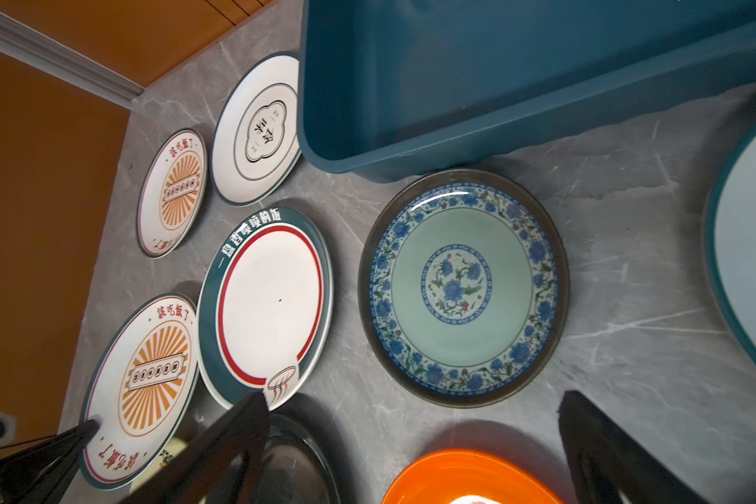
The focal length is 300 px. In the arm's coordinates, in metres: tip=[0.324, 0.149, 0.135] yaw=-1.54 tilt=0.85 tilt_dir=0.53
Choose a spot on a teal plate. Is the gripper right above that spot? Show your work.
Teal plate: at (461, 288)
Going straight down, the gripper lands at: (496, 360)
Error right in the picture ≈ -0.023 m
Error up in the picture ≈ 0.045 m
Picture right, in the arm's axes = (cos(yaw), sin(yaw)) = (cos(-1.54), sin(-1.54)) = (0.031, -1.000)
Picture up, in the arm's axes = (-sin(yaw), cos(yaw)) = (1.000, 0.031)
Move = error right × picture right + error up × picture up = -0.023 × (0.031, -1.000) + 0.045 × (1.000, 0.031) = (0.044, 0.024) m
New position = tip + move = (0.324, 0.149) + (0.044, 0.024) = (0.368, 0.173) m
Distance to move = √(0.044² + 0.024²) = 0.050 m
Lined up (within 0.02 m)? 0.050 ≥ 0.02, so no
